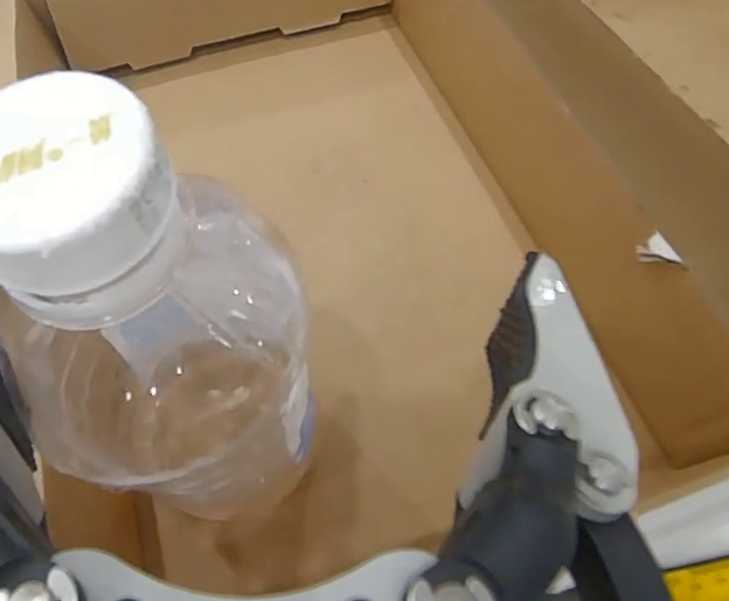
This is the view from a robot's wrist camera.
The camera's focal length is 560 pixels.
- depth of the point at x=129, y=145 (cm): 8
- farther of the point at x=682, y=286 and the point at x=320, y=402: point at x=320, y=402
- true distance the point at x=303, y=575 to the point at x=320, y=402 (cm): 6
